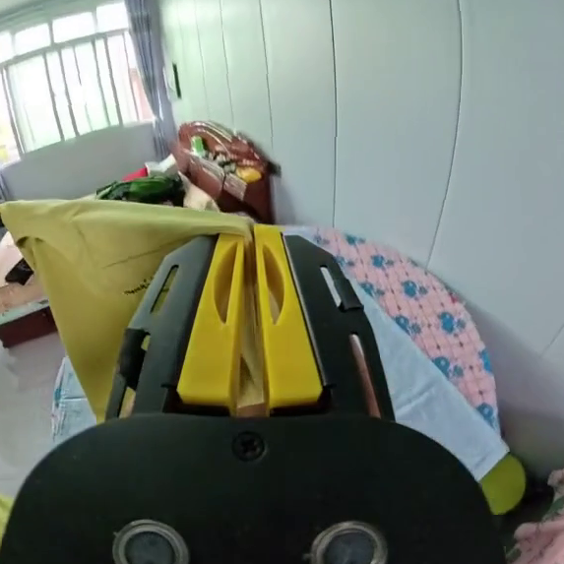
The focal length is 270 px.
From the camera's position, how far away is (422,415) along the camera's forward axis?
630mm

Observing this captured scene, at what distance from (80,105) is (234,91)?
8.184 ft

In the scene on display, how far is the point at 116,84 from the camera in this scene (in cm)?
253.2

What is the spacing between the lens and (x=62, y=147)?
250.5 cm

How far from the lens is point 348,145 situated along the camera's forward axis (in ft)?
3.73

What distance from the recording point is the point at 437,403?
0.65 metres

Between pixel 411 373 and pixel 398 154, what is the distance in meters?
0.79

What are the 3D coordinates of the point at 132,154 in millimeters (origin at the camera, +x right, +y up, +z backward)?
(-2002, 1671, -3056)

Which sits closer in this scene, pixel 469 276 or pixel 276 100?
pixel 469 276

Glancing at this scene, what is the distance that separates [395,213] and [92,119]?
147.93 inches

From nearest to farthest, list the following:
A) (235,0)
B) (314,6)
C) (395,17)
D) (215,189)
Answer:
1. (395,17)
2. (314,6)
3. (235,0)
4. (215,189)

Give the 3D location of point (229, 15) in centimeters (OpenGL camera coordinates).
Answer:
(-32.5, 183.1, -130.1)

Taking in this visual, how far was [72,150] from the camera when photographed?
8.519ft

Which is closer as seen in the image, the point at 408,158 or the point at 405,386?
the point at 405,386

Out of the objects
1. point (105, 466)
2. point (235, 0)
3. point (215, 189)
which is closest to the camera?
point (105, 466)

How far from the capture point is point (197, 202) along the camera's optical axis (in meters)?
2.08

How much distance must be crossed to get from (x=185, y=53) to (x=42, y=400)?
10.904ft

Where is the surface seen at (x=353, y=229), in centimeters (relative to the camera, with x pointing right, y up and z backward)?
(36.6, 25.5, -135.0)

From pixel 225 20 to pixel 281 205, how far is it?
1456 mm

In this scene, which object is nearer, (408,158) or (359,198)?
(408,158)

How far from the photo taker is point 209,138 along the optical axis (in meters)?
2.27

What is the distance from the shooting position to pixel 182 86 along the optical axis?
246.5cm

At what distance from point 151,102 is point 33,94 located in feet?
5.32
